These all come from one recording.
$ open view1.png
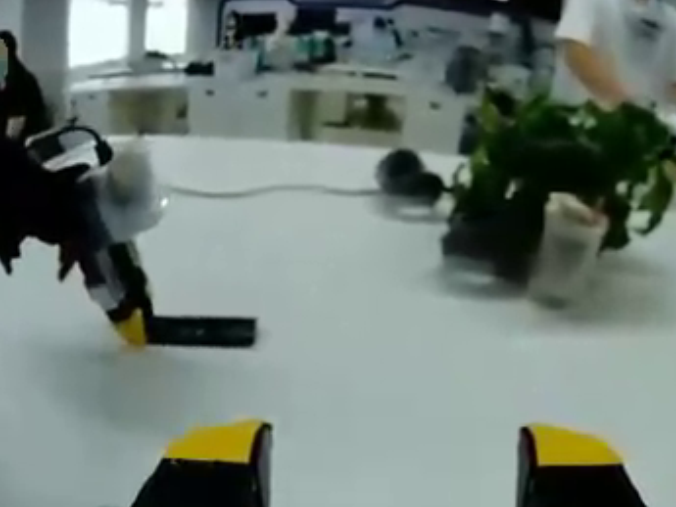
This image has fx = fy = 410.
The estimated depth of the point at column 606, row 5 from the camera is 0.924 meters.
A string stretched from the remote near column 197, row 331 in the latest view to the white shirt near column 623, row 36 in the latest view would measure 1.375 meters.
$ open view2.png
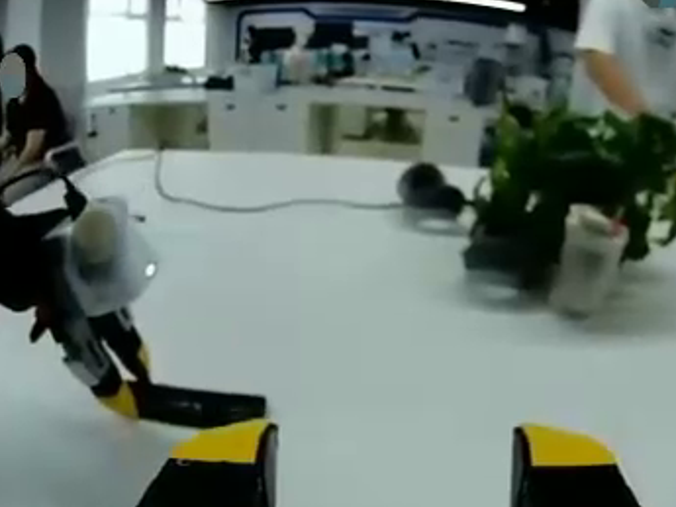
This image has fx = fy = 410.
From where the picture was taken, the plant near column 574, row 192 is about 0.472 meters away.
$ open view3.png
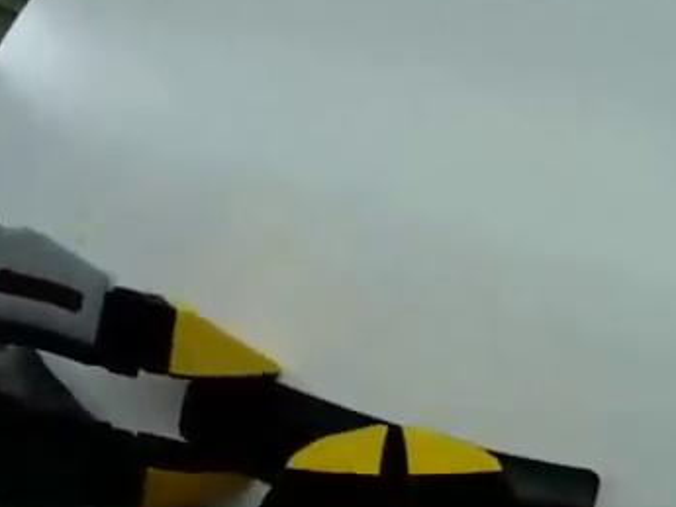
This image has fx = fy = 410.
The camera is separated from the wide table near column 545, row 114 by 0.140 meters.
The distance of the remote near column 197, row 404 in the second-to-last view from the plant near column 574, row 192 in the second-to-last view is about 0.501 meters.
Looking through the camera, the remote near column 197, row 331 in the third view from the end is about 0.418 meters away.
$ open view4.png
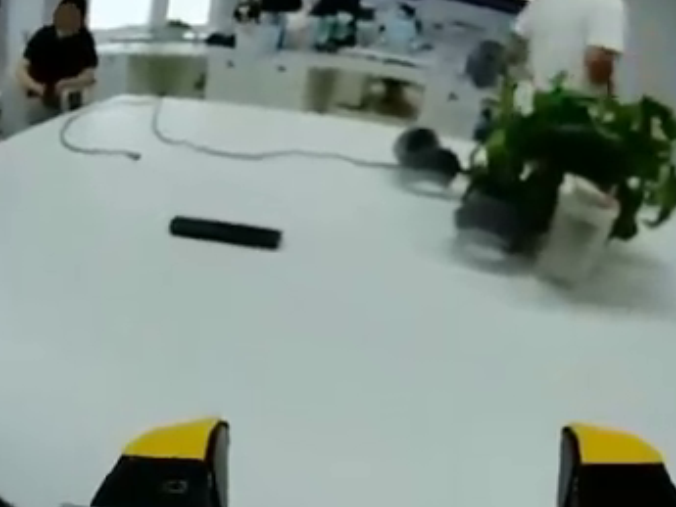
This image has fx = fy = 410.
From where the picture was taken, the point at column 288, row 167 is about 0.752 meters away.
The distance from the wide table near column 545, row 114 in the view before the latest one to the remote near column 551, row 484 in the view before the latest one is 0.133 meters.
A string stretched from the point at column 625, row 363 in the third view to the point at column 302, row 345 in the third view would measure 0.116 meters.
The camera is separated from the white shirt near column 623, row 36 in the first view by 0.932 meters.
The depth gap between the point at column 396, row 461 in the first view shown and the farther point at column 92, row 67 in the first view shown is 3.416 meters.
